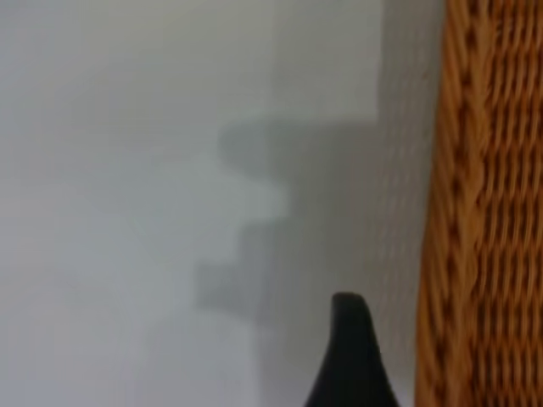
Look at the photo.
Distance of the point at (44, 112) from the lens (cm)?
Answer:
29.0 cm
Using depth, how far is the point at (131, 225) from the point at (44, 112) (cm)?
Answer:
7.9 cm
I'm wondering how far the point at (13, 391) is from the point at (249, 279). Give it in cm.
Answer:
15.0 cm
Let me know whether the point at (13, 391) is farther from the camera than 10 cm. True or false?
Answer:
True
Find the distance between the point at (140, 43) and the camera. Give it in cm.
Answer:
28.3 cm
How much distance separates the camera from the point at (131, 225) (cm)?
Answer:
28.8 cm
